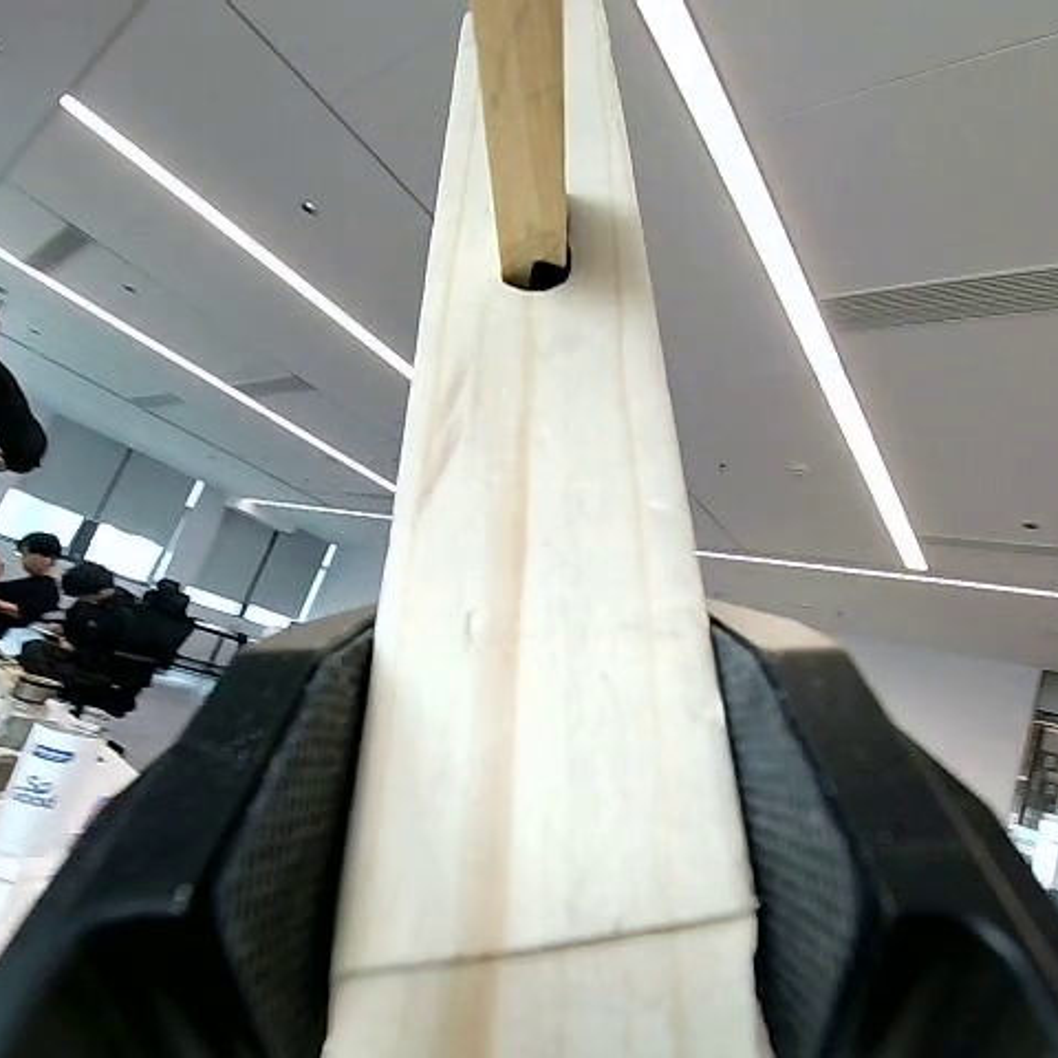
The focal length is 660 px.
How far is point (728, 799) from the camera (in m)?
0.07
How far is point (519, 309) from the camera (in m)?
0.11
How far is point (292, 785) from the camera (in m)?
0.06
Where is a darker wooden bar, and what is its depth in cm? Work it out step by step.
Pixel: (521, 133)
Edges: (487, 146), (564, 143)
Apparent size = √((564 - 487)² + (146 - 143)²) = 77 px
Actual size ≈ 1.2 cm
Depth = focal length · actual size / apparent size = 660 · 1.2 / 77 = 10.3 cm
